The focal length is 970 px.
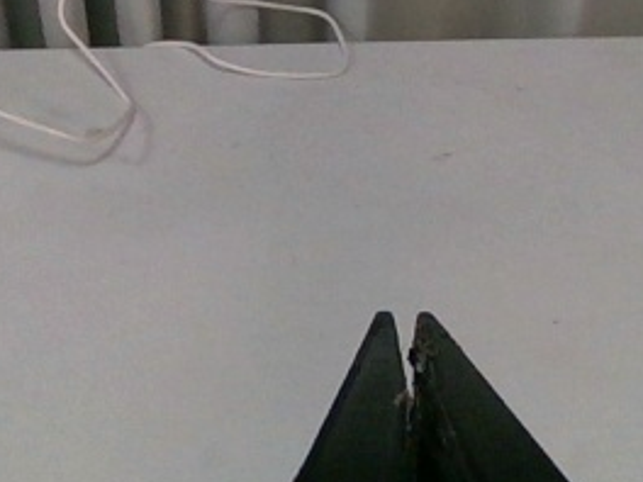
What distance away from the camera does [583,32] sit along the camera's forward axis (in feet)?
2.011

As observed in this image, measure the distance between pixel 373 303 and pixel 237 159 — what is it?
0.393 ft

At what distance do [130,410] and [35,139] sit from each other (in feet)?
0.627

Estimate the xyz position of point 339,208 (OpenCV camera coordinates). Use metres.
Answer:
(0.008, -0.016, 0.452)

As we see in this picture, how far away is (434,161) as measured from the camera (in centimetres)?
48.1

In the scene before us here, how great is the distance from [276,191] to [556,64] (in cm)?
20.4

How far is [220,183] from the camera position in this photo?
1.525ft

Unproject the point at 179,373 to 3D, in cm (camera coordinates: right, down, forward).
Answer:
(-5.4, 4.9, 37.4)

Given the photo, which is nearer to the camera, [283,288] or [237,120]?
[283,288]

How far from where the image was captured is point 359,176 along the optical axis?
47.1 centimetres

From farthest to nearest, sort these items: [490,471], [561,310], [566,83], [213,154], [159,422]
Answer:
[566,83], [213,154], [561,310], [159,422], [490,471]

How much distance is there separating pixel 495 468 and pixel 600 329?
328mm

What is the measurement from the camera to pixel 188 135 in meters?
0.499

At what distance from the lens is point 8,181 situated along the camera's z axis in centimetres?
46.6

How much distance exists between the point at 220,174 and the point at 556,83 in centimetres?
20.3

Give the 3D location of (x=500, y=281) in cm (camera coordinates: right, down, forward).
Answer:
(7.5, 1.6, 41.4)

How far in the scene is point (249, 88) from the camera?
0.534 meters

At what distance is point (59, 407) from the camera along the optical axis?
0.360m

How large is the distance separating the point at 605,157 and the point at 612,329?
0.124 meters

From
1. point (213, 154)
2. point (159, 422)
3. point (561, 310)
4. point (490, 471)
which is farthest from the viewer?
point (213, 154)

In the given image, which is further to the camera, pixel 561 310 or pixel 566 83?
pixel 566 83

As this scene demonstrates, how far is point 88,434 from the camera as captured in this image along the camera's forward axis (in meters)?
0.351

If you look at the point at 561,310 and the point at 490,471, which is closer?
the point at 490,471
